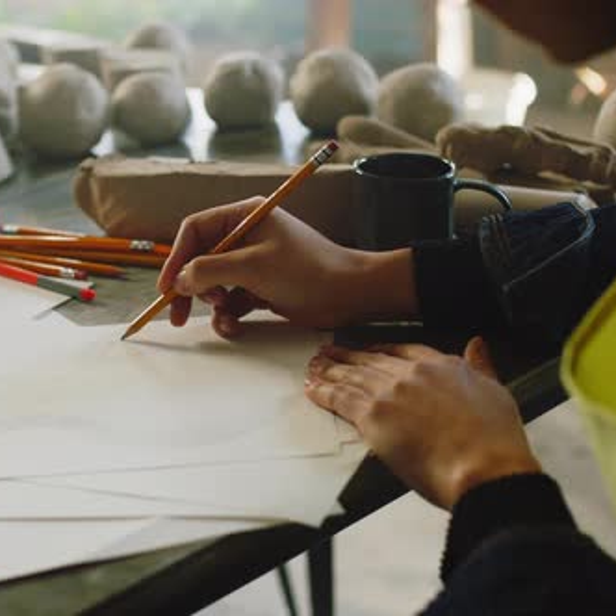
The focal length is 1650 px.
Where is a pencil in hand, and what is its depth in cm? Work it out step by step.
Location: (242, 229)
Edge pixels: (121, 338), (336, 143)
Apparent span = sqrt((336 - 121)**2 + (338 - 143)**2) = 290 px
Physical span ~ 18.8 cm
Depth = focal length * physical span / apparent span = 1650 * 18.8 / 290 = 107.0 cm
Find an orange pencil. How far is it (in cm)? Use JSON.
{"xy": [62, 243], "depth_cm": 121.5}
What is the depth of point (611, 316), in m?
0.788
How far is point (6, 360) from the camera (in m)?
1.045
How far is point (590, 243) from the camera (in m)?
1.053
